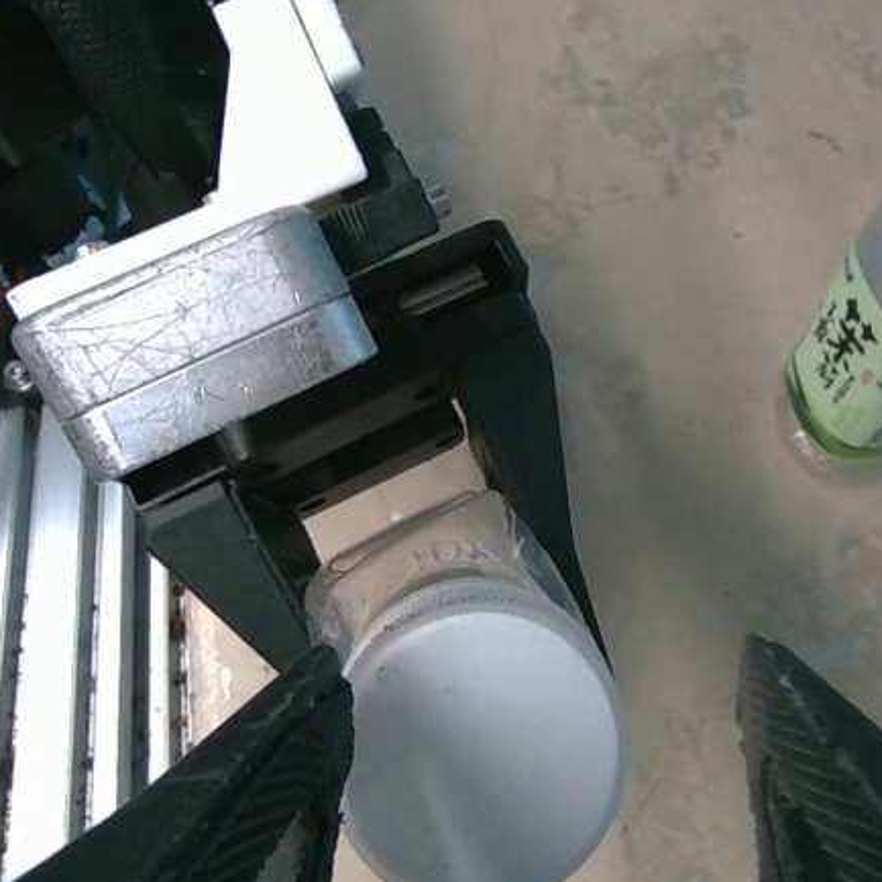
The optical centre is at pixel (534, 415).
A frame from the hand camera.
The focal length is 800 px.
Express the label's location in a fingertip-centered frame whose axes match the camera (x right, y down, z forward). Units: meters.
(0.123, -0.040, 0.199)
